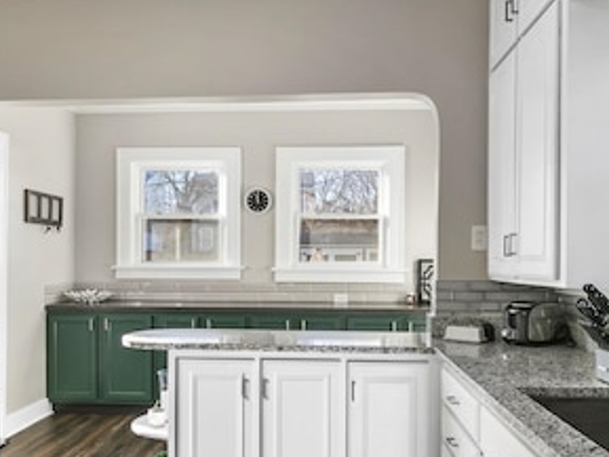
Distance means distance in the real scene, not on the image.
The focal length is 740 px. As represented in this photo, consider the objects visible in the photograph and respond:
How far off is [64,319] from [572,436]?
4.72 meters

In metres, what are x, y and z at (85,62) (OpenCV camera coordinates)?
(-1.09, -0.82, 3.66)

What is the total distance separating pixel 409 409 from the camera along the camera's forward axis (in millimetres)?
3067

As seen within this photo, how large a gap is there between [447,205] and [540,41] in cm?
103

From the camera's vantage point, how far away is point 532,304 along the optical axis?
11.1ft

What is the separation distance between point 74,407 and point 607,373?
4.58 m

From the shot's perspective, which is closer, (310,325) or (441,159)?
(441,159)

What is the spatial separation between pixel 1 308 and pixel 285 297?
88.6 inches

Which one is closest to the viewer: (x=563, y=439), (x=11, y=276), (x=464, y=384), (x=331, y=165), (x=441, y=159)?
(x=563, y=439)

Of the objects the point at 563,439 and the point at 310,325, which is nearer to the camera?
the point at 563,439

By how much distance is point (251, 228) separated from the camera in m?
6.20

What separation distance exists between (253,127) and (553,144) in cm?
391

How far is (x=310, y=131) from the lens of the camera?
6.22 m

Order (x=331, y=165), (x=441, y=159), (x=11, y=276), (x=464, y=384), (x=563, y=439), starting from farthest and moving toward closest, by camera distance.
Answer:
(x=331, y=165) → (x=11, y=276) → (x=441, y=159) → (x=464, y=384) → (x=563, y=439)

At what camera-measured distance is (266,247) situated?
619 centimetres

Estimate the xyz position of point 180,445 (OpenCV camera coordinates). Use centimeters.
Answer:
(-53, 93, 312)

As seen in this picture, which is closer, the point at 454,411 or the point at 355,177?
the point at 454,411

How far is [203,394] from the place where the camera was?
310 centimetres

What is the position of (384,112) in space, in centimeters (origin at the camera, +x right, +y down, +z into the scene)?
(65, -95, 620)

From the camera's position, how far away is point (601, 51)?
8.00 feet

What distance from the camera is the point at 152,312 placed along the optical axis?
5561mm

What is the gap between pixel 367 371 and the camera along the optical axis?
121 inches

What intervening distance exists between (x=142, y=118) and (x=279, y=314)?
2104mm
